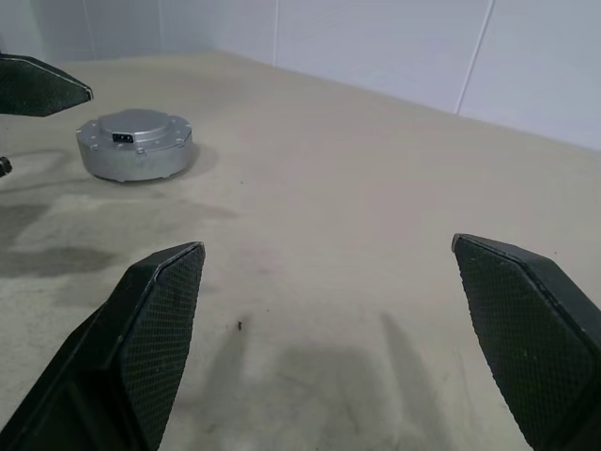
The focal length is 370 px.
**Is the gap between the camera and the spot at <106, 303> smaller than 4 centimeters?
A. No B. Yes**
A.

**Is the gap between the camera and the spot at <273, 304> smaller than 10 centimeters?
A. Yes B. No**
B.

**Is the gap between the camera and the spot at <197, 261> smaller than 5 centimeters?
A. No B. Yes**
A.

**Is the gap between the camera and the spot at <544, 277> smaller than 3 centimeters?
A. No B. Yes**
A.

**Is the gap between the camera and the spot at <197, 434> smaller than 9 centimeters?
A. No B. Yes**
A.

